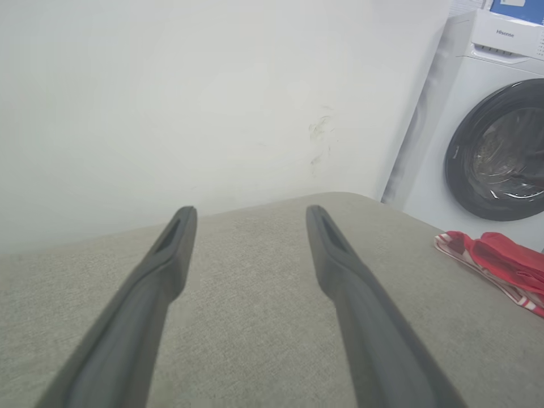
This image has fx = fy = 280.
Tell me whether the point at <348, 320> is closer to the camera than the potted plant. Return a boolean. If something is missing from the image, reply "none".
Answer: none
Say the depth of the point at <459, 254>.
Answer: 42.4 centimetres
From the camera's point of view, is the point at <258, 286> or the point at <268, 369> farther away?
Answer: the point at <258, 286>
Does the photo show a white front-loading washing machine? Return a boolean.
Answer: true
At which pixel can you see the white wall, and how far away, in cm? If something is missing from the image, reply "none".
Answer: <127, 113>, 42.5 centimetres
